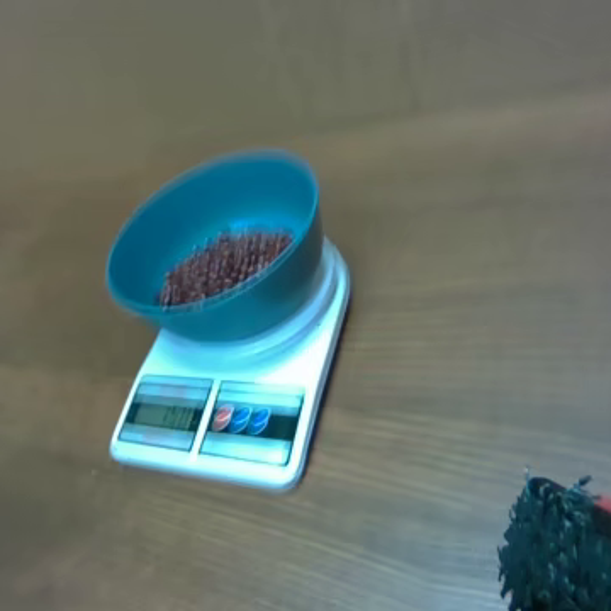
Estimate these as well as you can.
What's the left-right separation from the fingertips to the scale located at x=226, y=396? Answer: left by 1.8 centimeters
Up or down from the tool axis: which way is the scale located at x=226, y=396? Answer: down
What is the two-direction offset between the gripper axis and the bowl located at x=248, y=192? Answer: left by 0.3 centimeters, down by 3.5 centimeters
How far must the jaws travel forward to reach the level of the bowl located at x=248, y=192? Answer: 38.4 centimeters
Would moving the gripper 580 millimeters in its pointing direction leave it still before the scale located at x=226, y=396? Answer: no
